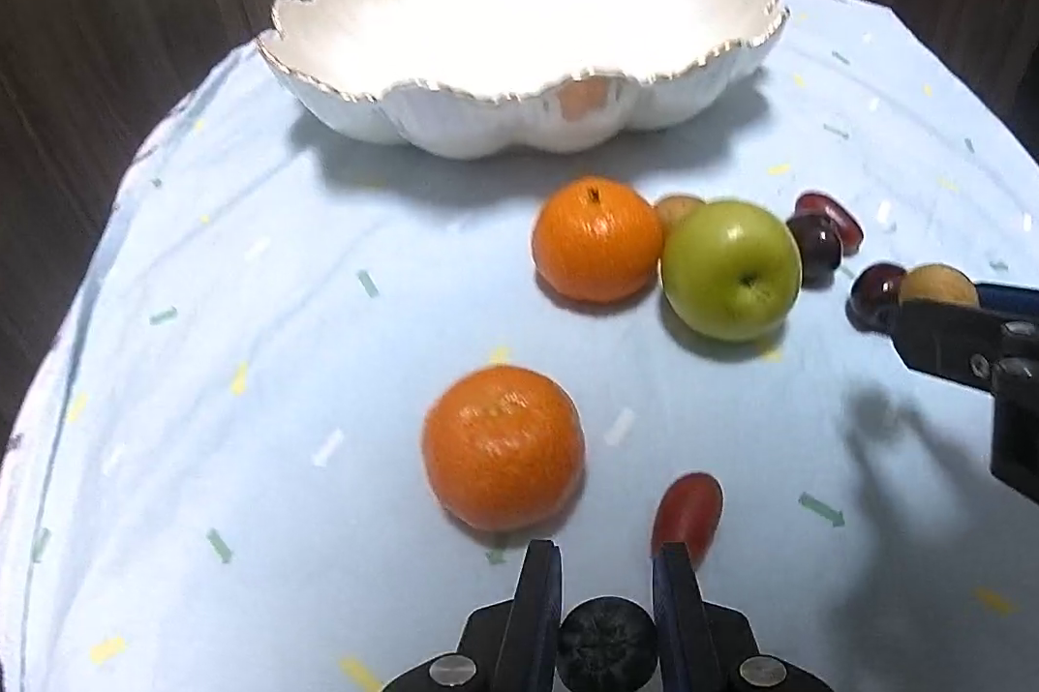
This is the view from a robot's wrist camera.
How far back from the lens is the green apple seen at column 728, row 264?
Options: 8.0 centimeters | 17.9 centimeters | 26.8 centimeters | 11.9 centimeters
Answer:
17.9 centimeters
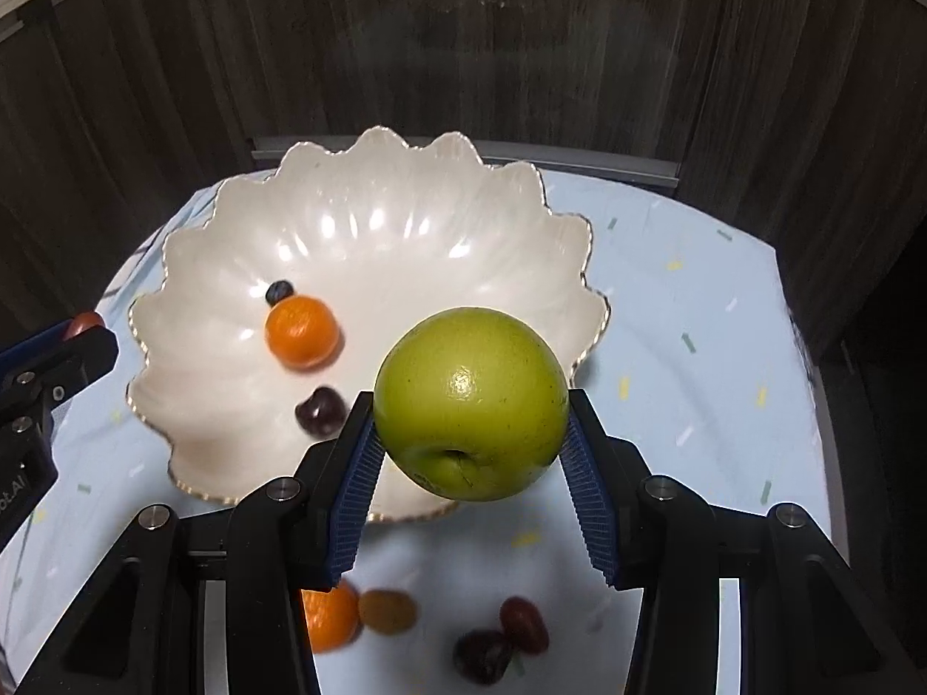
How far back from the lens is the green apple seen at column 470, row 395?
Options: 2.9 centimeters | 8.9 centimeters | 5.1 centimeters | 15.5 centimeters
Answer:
8.9 centimeters
